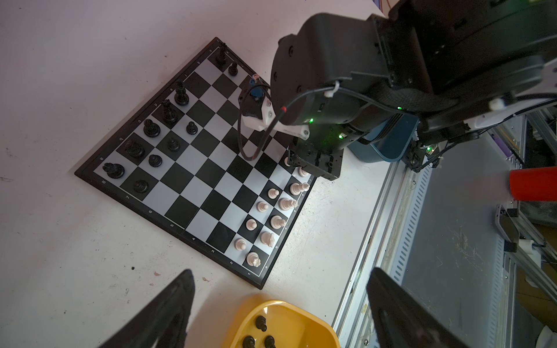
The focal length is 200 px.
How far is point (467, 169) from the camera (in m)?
0.61
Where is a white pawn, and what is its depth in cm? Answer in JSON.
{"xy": [250, 224], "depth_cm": 29.5}
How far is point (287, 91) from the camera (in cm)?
14.8
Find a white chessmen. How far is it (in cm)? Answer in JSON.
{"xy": [252, 257], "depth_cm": 28.8}
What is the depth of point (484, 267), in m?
0.56
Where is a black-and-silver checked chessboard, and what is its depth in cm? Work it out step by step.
Pixel: (202, 197)
Edge pixels: (144, 105), (303, 204)
Apparent size = sqrt((303 - 144)**2 + (204 - 105)**2) = 187 px
Actual size ~ 28.4 cm
Depth = focal length * actual size / apparent size = 200 * 28.4 / 187 = 30.4 cm
